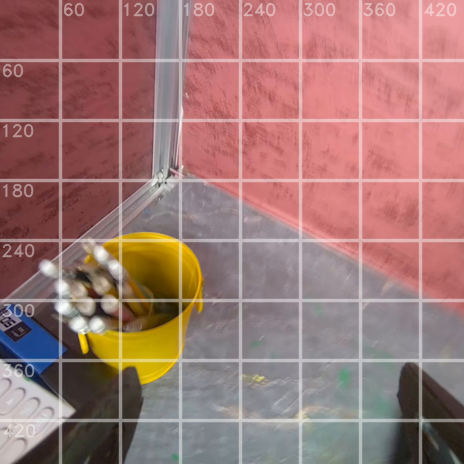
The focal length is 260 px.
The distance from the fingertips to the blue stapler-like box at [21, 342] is twenty-five centimetres.
